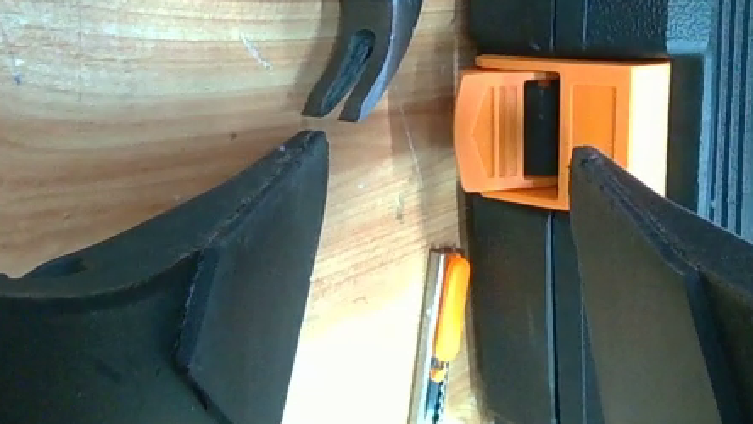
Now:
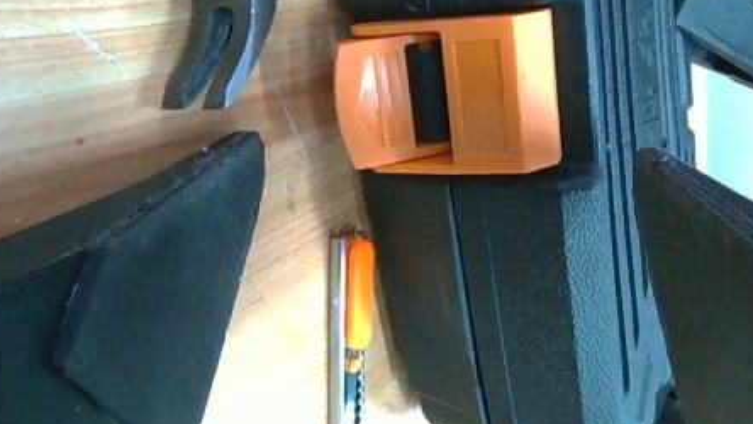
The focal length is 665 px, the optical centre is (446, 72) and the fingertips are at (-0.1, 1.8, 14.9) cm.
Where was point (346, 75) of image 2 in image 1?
[466, 102]
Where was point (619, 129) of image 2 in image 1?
[726, 187]
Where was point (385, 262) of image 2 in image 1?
[479, 281]
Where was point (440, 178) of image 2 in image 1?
[541, 210]
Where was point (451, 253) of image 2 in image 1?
[544, 282]
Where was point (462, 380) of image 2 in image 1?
[538, 408]
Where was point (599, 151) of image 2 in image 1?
[703, 207]
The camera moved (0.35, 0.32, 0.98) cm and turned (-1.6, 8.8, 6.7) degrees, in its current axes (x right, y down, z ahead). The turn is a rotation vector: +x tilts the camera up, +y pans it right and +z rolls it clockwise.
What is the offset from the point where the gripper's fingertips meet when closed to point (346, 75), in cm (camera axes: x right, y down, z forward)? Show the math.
Same point in image 1: (466, 102)
Lens distortion: small
Corrected for the turn = (466, 102) rotated by (1.6, -8.8, -6.7) degrees = (366, 87)
Disparity in x = 366 - 346 = 20 px
Pixels from centre = 366 - 446 = -80 px
Depth = (focal length * move right - pixels from centre * move ahead) / disparity = (665 * 0.35 - (-80) * 0.98) / 20 = (232.75 - (-78.4)) / 20 = 311.15 / 20 = 15.6 cm
Right of the camera = (x - centre x) * depth / focal length = (346 - 446) * 15.6 / 665 = -2.3 cm
Down from the camera = (y - centre y) * depth / focal length = (75 - 72) * 15.6 / 665 = 0.1 cm
From the fingertips = (right, down, depth) - fingertips = (-2.3, 0.1, 15.6) - (-0.1, 1.8, 14.9) = (-2.2, -1.7, 0.7) cm
Is that point where the fingertips would close? no
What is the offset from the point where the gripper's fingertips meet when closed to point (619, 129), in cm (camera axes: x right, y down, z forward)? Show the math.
Same point in image 1: (726, 187)
Lens distortion: small
Corrected for the turn = (726, 187) rotated by (1.6, -8.8, -6.7) degrees = (621, 137)
Disparity in y = 137 - 129 = 8 px, too small to triangulate
Estimated depth ~ 17.5 cm
Right of the camera = (x - centre x) * depth / focal length = (619 - 446) * 17.5 / 665 = 4.6 cm
Down from the camera = (y - centre y) * depth / focal length = (129 - 72) * 17.5 / 665 = 1.5 cm
From the fingertips = (right, down, depth) - fingertips = (4.6, 1.5, 17.5) - (-0.1, 1.8, 14.9) = (4.7, -0.3, 2.6) cm
Is that point where the fingertips would close? no
